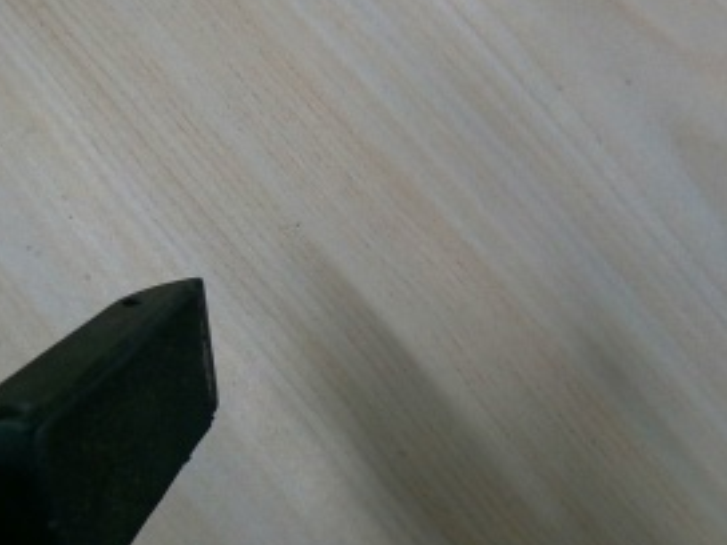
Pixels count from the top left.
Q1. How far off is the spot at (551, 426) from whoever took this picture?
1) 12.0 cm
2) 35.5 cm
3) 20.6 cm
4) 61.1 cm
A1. 1)

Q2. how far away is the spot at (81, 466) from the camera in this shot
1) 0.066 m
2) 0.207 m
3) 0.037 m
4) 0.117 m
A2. 1)

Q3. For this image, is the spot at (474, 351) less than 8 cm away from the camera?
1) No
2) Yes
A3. 1)

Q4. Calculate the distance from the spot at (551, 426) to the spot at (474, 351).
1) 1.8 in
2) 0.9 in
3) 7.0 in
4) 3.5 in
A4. 2)

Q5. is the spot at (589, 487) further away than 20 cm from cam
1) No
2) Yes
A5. 1)

